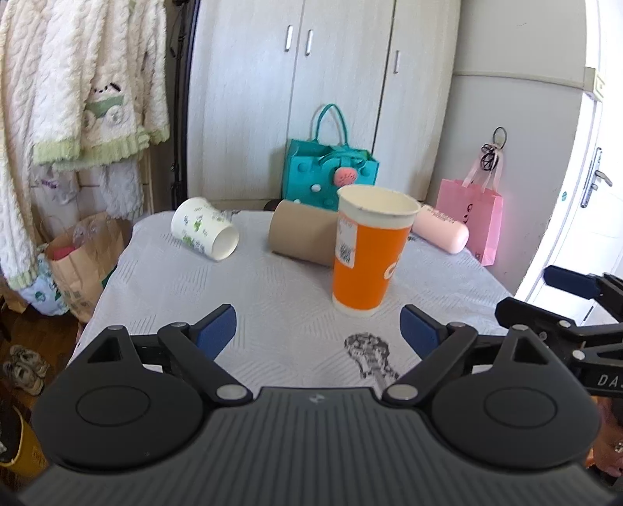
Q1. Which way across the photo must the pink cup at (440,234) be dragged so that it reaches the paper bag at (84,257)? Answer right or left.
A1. left

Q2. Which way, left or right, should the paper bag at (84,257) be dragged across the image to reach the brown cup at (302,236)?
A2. right

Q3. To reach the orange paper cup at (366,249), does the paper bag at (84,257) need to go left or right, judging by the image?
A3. right

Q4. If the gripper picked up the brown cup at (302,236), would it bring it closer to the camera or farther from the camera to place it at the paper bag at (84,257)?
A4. farther

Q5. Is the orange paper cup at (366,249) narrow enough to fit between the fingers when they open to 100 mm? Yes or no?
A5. yes

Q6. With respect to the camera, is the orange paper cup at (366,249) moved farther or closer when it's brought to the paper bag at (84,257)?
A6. farther

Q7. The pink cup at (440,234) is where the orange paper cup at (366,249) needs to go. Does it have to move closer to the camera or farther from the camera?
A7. farther

